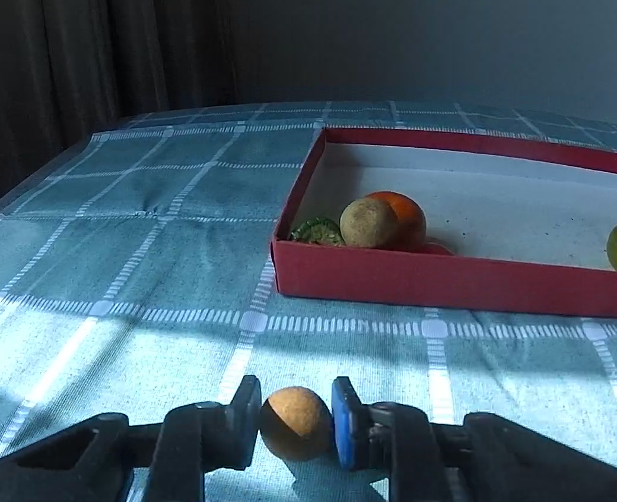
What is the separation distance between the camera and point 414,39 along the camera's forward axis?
1.042 metres

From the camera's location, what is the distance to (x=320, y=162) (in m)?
0.343

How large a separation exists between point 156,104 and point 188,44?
25.4cm

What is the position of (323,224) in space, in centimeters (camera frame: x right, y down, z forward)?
(0.7, -1.4, 22.8)

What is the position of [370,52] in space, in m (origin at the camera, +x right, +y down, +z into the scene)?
(0.167, -0.535, 1.103)

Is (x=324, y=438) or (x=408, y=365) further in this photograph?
(x=408, y=365)

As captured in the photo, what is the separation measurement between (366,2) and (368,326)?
1.079 metres

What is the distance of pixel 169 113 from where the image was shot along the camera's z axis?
617mm

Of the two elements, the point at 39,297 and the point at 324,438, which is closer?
the point at 324,438

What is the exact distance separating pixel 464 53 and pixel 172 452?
1.168m

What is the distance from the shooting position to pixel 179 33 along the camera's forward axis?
3.366 feet

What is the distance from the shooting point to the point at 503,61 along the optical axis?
983 millimetres

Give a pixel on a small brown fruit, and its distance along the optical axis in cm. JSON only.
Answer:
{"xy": [295, 420], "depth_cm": 12.2}

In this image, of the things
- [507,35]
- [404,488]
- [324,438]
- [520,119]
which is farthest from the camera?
[507,35]

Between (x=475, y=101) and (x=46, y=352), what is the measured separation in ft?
3.728

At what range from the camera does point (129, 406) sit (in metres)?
0.172

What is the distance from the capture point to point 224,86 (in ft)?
4.096

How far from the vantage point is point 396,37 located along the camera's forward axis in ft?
3.464

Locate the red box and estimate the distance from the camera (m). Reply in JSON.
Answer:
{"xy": [510, 291], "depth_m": 0.203}
